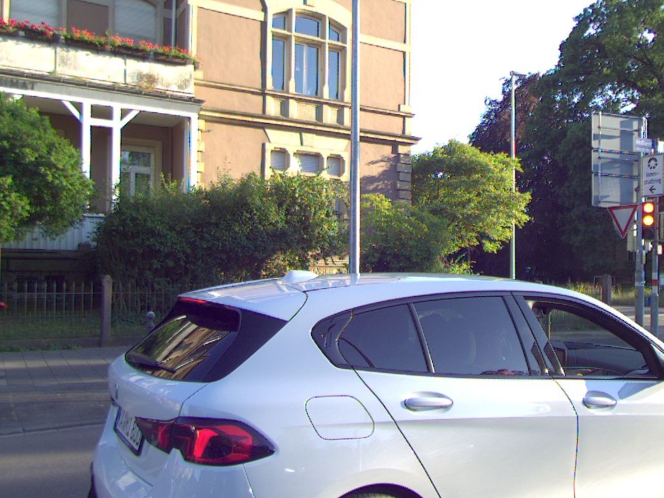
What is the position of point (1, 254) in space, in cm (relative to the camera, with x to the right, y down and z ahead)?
(-759, 13, 1571)

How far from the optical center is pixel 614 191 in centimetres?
2066

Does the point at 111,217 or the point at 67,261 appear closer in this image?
the point at 111,217

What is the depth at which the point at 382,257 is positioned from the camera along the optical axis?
51.4ft

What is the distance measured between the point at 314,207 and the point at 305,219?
528 millimetres

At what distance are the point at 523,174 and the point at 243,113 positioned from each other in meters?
48.6

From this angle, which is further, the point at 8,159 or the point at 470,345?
the point at 8,159

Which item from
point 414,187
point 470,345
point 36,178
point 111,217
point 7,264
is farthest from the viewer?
point 414,187

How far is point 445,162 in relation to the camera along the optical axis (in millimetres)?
22144

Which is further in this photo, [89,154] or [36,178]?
[89,154]

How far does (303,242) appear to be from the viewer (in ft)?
53.8

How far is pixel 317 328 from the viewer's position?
262 centimetres

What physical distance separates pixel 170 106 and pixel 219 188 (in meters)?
4.07

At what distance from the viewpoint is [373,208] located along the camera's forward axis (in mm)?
18380

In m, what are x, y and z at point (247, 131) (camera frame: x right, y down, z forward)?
(-2.43, -3.26, 19.27)

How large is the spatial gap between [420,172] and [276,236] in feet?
27.4

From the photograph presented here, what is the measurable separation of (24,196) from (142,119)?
24.7 feet

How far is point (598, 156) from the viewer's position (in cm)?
2054

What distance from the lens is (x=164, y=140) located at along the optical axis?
19.5 m

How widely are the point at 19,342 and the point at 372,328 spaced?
11.2m

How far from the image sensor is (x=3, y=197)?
11.9m

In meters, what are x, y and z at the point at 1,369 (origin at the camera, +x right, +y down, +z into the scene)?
(-4.86, 1.71, 10.02)

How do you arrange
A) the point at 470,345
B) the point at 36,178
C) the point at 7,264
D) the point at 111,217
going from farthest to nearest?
1. the point at 7,264
2. the point at 111,217
3. the point at 36,178
4. the point at 470,345
